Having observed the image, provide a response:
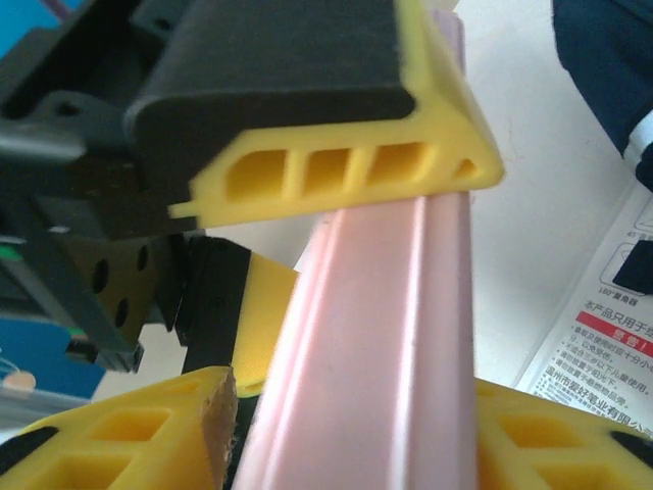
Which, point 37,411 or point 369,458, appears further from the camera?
point 37,411

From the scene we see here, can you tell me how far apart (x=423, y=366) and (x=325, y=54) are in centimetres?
4.9

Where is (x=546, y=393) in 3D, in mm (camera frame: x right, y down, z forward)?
(120, 81, 216)

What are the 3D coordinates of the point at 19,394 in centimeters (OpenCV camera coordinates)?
(-39.5, 19.4, 51.5)

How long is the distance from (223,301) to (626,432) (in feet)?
0.387

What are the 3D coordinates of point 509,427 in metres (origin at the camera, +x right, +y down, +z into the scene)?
(0.033, 0.033, 0.071)

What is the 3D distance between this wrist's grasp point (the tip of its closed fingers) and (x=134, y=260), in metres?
0.059

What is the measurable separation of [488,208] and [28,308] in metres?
0.289

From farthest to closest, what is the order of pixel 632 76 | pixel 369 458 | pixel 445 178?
pixel 632 76 > pixel 445 178 > pixel 369 458

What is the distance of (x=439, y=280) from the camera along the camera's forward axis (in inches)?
2.62

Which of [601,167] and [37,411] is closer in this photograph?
[601,167]

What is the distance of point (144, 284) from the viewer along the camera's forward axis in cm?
11.1

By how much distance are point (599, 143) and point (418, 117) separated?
0.831 feet

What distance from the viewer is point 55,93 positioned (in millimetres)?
64

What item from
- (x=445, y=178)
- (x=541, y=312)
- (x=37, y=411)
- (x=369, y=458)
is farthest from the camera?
(x=37, y=411)

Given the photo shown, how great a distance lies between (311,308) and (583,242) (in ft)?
0.757

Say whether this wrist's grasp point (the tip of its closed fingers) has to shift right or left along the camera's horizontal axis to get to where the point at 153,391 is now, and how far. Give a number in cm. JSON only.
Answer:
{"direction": "left", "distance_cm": 3.5}

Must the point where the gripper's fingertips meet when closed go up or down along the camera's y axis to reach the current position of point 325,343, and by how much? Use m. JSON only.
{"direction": "up", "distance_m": 0.019}

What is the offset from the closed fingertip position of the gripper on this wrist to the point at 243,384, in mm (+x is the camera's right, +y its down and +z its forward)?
(-28, 11, 35)

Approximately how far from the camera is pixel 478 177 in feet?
0.247

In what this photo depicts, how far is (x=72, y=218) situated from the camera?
0.062 m

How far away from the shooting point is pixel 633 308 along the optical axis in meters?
0.197

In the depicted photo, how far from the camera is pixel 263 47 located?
0.062m

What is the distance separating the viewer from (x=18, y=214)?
0.062m

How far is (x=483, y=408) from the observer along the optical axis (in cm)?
7.1

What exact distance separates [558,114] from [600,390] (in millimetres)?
192

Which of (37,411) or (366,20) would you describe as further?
(37,411)
